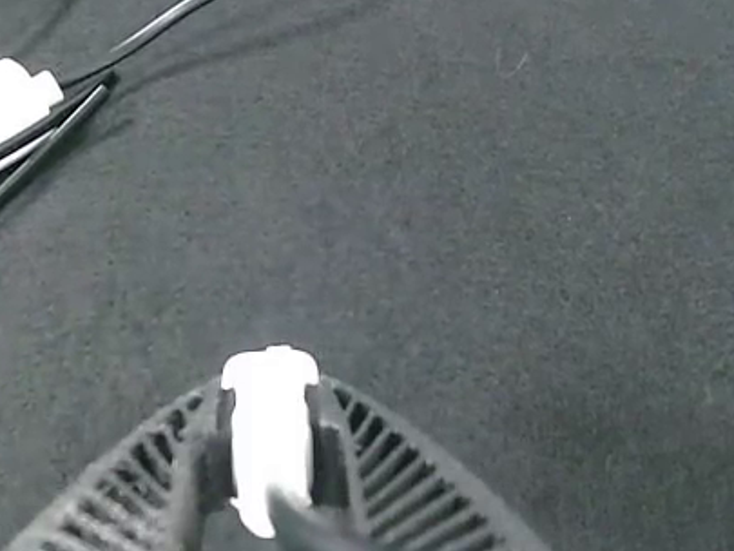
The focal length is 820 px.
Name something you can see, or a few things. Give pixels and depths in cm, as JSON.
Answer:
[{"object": "white plug", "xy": [269, 457], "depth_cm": 11.8}]

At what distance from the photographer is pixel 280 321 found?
237 millimetres

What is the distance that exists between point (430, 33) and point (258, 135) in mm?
71

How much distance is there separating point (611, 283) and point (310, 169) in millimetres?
100

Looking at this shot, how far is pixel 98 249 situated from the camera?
0.261m

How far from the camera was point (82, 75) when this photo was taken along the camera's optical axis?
30.2cm

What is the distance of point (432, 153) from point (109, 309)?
0.366 feet

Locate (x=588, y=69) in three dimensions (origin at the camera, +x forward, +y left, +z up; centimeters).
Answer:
(27.3, -7.2, 6.7)

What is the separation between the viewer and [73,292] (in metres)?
0.253

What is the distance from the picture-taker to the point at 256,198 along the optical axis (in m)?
0.264

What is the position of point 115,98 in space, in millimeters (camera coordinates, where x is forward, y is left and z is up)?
(299, 92, 65)

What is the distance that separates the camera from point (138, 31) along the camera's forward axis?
319 mm

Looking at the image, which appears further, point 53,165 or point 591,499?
point 53,165

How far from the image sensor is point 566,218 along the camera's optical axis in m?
0.243

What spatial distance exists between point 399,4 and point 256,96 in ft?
0.211

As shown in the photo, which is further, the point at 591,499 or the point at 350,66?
the point at 350,66

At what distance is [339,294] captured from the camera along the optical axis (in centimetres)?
23.9

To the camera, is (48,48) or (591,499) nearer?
(591,499)
